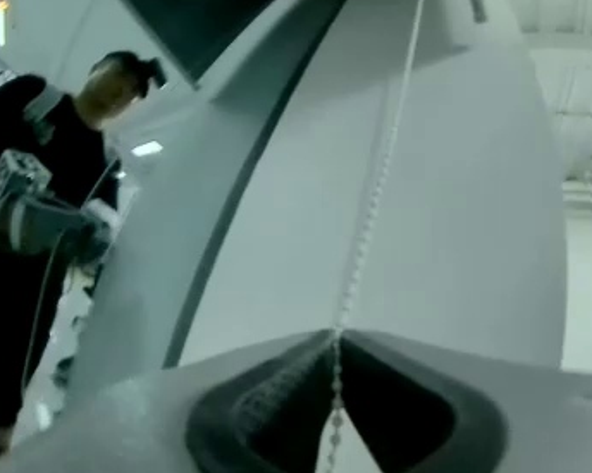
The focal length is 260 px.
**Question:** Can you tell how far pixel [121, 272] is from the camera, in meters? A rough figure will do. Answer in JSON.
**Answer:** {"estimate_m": 0.43}

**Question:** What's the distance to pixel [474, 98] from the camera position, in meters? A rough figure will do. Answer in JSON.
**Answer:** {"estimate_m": 0.21}

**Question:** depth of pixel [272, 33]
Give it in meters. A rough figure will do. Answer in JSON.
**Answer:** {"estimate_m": 0.55}

